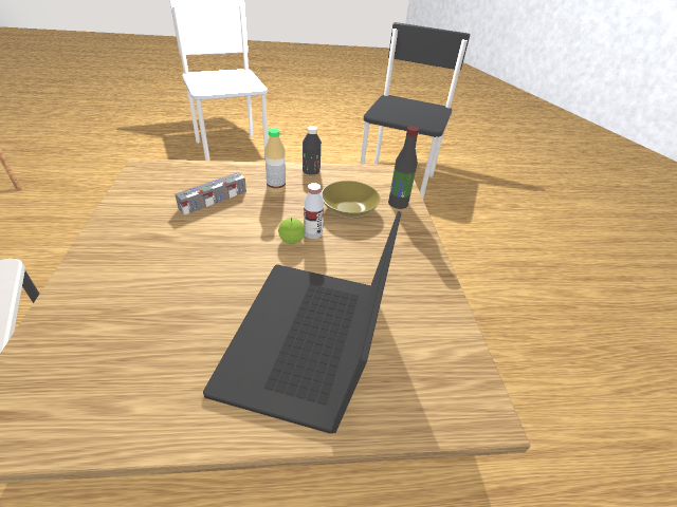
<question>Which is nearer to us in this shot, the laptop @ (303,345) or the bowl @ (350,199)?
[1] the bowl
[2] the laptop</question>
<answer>2</answer>
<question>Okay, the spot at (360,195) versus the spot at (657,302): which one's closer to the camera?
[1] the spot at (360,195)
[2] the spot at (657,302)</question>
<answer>1</answer>
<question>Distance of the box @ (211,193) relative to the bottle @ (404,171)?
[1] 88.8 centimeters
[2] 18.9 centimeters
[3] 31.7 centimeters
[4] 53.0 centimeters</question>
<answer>4</answer>
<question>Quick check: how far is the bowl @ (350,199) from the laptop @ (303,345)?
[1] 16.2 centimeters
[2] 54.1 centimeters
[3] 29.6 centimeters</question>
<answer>2</answer>
